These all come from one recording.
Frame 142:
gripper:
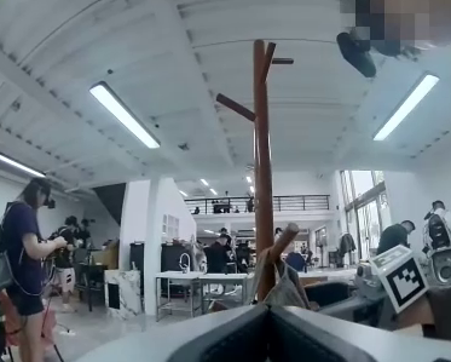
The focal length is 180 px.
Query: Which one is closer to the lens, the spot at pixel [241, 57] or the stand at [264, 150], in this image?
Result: the stand at [264, 150]
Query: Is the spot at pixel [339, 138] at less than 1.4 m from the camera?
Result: no
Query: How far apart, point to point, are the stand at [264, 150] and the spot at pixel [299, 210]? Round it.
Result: 4.7 m
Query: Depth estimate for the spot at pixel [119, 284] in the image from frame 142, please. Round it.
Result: 2.7 m
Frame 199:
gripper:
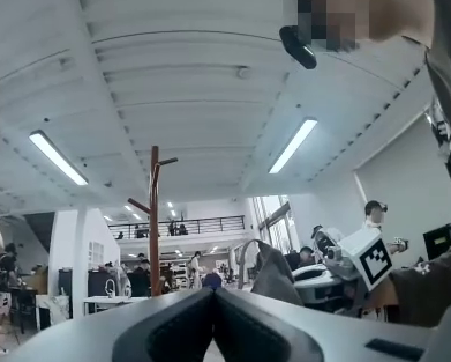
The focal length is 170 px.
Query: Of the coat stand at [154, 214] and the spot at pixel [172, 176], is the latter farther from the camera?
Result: yes
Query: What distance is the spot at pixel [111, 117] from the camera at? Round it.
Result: 1.6 m
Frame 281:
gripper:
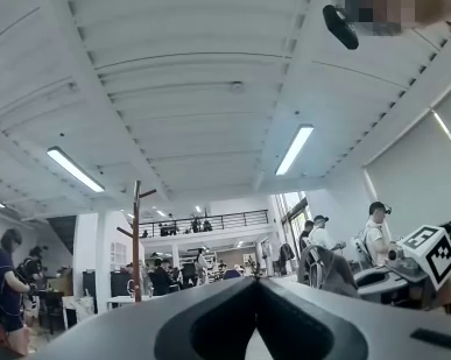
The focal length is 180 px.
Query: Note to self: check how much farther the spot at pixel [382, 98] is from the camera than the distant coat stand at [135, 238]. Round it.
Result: 1.0 m
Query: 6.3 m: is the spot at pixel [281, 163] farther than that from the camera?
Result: no
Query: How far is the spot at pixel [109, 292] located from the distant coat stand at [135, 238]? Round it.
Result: 3.6 m
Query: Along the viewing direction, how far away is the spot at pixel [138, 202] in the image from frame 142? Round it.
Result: 4.3 m
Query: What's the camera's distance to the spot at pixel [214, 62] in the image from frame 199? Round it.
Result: 1.5 m
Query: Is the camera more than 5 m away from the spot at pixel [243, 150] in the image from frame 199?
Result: no
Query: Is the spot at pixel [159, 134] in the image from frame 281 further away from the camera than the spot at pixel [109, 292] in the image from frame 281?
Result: no
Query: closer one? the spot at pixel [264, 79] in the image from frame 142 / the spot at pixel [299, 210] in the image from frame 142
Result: the spot at pixel [264, 79] in the image from frame 142
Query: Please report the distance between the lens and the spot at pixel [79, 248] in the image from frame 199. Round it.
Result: 2.6 m
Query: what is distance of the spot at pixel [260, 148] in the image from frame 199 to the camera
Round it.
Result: 2.8 m
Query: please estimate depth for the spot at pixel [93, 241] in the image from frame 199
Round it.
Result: 3.8 m
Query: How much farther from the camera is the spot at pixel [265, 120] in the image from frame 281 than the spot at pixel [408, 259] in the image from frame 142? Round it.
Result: 2.1 m
